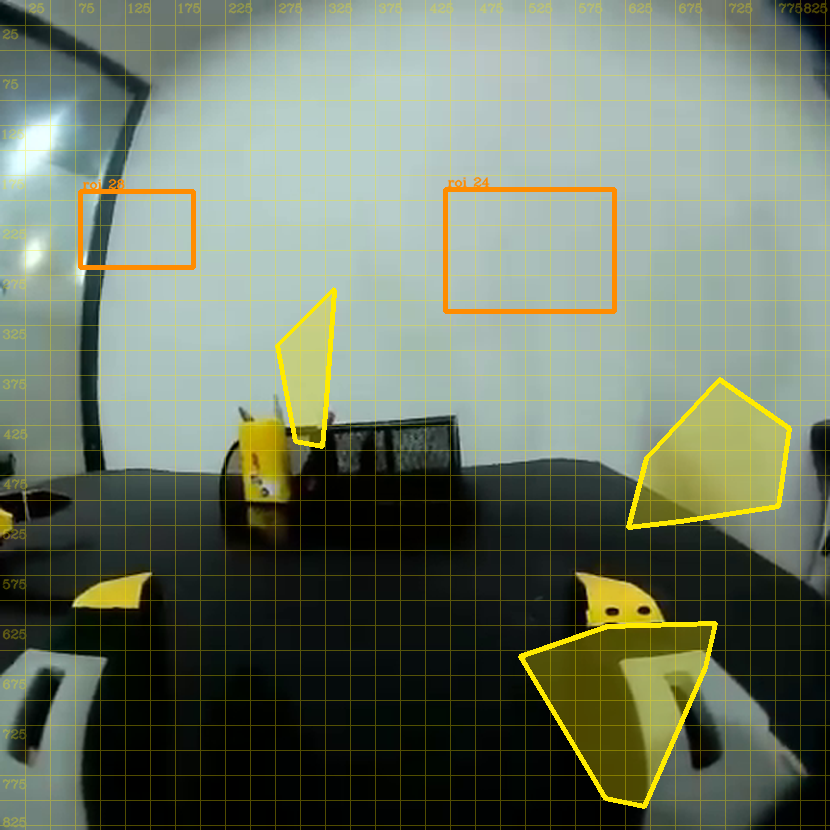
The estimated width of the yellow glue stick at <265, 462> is 0.047 metres.
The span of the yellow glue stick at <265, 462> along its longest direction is 0.082 metres.
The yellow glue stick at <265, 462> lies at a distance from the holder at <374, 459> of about 0.113 metres.
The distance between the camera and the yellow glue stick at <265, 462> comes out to 0.341 metres.
